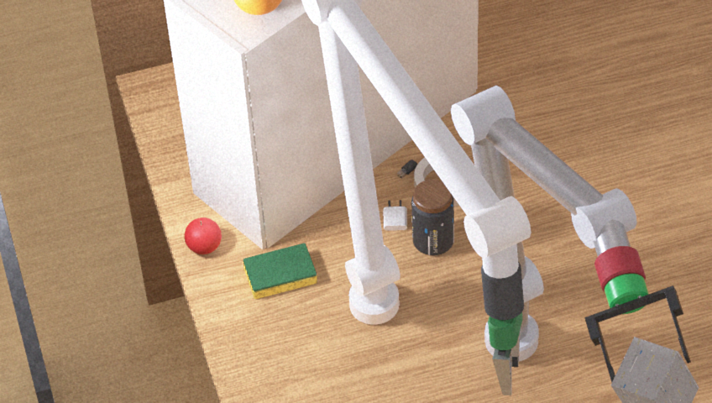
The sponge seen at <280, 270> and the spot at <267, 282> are 0.03 m apart.
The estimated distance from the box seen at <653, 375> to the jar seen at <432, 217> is 0.68 m.
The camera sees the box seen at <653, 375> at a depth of 2.87 m.
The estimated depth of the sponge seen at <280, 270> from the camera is 3.49 m.
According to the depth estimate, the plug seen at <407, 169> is 3.64 m from the camera.
